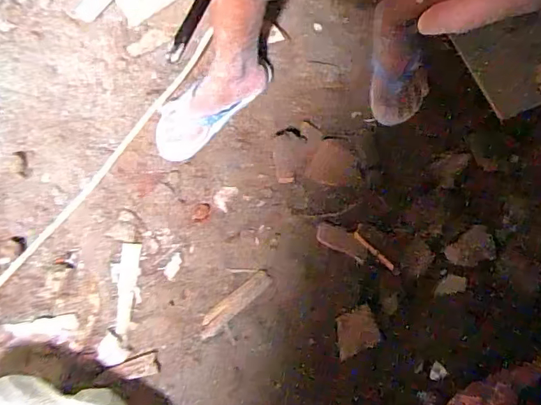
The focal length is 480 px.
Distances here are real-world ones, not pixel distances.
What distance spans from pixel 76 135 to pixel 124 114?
9.5cm

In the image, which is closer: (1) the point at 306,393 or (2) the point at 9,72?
(1) the point at 306,393

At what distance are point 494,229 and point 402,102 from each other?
0.905 feet

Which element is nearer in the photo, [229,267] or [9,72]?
[229,267]

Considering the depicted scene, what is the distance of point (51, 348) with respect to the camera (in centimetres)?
80.6

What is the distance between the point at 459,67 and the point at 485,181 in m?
0.21

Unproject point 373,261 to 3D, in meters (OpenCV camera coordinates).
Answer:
(0.176, 0.101, 0.809)

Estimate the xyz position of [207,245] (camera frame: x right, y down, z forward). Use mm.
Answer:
(-111, 75, 841)

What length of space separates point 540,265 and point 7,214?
3.028 ft

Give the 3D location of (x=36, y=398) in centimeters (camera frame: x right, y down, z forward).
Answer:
(-35.0, 29.4, 72.9)

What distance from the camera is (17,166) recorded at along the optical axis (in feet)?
2.87

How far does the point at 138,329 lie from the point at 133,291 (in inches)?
2.57

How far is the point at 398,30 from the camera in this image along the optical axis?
868 millimetres

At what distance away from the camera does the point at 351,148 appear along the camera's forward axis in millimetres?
858

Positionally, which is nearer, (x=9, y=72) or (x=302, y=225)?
(x=302, y=225)

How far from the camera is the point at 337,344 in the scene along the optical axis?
0.80 metres

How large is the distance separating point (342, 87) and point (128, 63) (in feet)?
1.33

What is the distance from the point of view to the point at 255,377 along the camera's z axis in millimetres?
801

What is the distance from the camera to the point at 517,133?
33.12 inches

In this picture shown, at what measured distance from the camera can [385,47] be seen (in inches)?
34.32

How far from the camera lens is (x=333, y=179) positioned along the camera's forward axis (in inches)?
33.43
